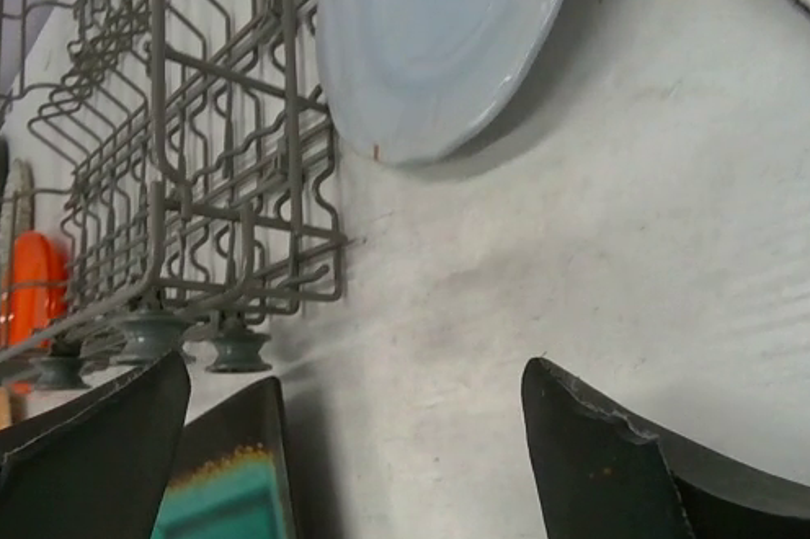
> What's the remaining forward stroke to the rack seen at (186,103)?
27.0 cm
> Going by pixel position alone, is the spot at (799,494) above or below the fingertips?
below
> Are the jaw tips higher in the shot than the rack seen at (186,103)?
no
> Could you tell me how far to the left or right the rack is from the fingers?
left: 11.9 cm
